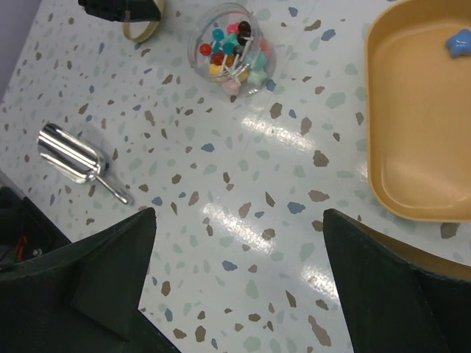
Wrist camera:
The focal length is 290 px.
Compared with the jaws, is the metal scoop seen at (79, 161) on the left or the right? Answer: That's left.
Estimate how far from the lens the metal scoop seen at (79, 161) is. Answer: Looks like 0.421 m.
